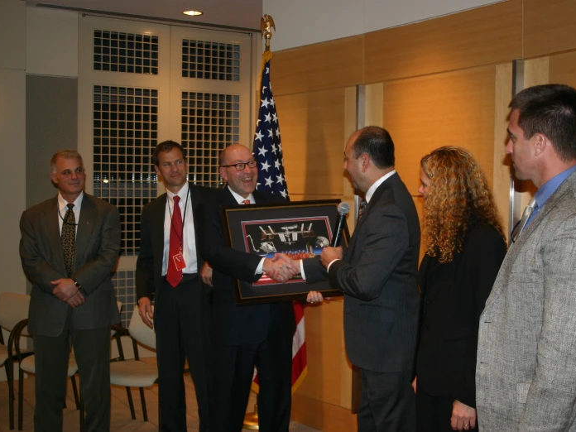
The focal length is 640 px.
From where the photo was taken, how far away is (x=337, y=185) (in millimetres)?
4938

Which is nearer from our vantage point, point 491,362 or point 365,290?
point 491,362

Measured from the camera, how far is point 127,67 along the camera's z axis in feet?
24.2

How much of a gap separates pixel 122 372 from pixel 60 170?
5.10ft

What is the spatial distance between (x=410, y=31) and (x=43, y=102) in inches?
170

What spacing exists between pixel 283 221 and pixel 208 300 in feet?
2.81

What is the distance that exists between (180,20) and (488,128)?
4561 mm

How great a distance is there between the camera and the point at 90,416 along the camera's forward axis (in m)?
4.38

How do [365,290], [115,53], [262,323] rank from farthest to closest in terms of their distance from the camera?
[115,53], [262,323], [365,290]

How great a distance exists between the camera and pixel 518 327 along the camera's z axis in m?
1.88

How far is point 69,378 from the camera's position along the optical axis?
6407 millimetres

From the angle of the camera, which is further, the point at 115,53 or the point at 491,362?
the point at 115,53

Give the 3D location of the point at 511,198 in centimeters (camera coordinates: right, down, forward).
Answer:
(130, -10, 378)

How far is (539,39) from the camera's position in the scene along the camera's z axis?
3636 mm

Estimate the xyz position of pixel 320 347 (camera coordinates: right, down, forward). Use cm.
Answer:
(25, 101, 498)

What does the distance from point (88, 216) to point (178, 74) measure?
3602 millimetres

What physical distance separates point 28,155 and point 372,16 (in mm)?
4101

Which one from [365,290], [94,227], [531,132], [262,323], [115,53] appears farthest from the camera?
[115,53]

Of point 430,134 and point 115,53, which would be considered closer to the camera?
point 430,134

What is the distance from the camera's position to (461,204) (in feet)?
8.98

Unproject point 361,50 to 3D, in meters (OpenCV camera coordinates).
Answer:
(0.54, -1.22, 4.74)

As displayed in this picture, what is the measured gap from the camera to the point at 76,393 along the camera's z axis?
538 cm

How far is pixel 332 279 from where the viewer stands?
304 cm
